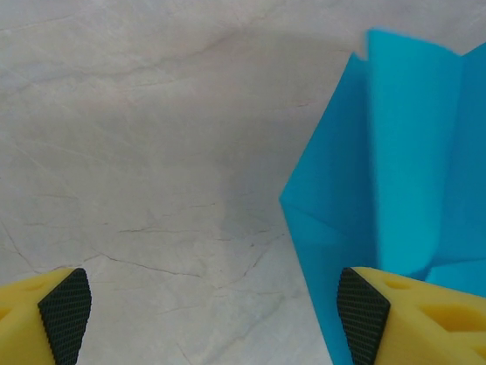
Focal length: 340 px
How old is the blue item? can't tell from the photo
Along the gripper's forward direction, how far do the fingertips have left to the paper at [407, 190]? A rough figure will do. 5 cm
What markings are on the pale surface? thin, vein-like lines
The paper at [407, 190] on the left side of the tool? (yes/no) No
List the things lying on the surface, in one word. sheet
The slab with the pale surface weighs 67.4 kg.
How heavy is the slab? 67.4 kg
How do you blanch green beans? boil briefly, then chill in ice water
